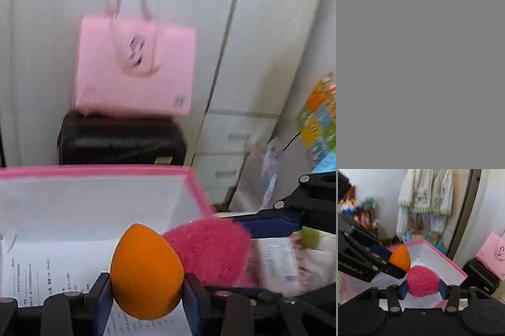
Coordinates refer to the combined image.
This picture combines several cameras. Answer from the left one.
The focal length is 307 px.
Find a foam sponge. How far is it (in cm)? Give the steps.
Pixel: (146, 272)
Opposite edges: (135, 317), (158, 233)
Size in the image = sqrt((158 - 135)**2 + (317 - 233)**2) = 87 px
True size ~ 4.2 cm
Distance from the camera = focal length * true size / size in the image = 307 * 4.2 / 87 = 14.8 cm
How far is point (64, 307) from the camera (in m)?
0.10
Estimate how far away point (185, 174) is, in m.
0.31
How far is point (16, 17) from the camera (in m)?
0.66
